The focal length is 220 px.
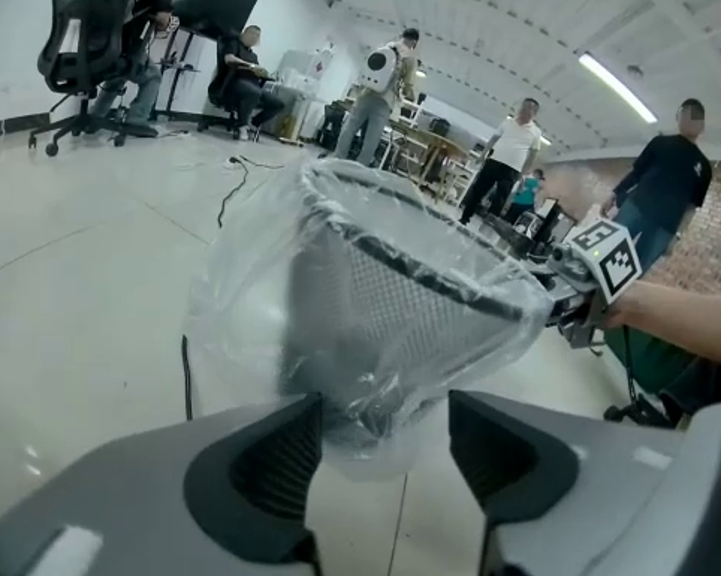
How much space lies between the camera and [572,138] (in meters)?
2.93

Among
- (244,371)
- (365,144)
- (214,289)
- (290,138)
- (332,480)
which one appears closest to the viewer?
(332,480)

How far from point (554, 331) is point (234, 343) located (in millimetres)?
1323

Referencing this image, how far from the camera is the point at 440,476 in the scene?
244mm

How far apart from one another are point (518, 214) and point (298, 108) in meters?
4.25

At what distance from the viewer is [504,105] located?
3.43 metres

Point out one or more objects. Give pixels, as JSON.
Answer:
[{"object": "wastebasket", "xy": [386, 305]}]

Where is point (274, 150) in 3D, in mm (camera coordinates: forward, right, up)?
(1956, -856, 1314)

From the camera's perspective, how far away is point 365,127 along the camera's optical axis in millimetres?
2107

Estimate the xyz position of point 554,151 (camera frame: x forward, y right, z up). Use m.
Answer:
(3.590, 4.345, 3.219)

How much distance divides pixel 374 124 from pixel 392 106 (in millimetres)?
265

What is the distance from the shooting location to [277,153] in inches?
73.55

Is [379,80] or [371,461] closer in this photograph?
[371,461]

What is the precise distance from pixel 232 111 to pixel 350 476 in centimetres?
288.6

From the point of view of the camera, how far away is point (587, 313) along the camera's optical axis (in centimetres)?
18.6

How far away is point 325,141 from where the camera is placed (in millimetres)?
4251

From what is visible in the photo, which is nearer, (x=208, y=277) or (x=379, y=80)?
(x=208, y=277)

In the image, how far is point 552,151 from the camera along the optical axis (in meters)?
3.62
